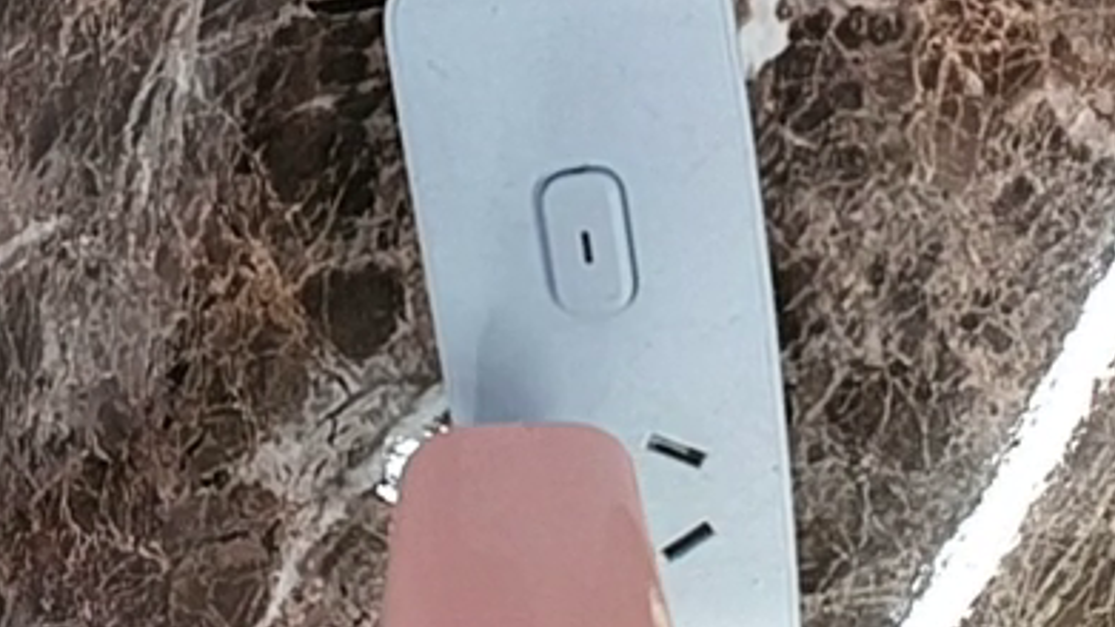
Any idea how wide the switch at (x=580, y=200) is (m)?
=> 0.010 meters.
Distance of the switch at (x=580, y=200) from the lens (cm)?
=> 12.0 centimeters.
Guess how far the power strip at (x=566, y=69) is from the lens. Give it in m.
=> 0.119 meters.
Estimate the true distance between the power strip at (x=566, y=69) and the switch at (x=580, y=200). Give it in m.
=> 0.016 meters.
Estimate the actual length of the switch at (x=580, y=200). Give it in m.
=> 0.019 meters.
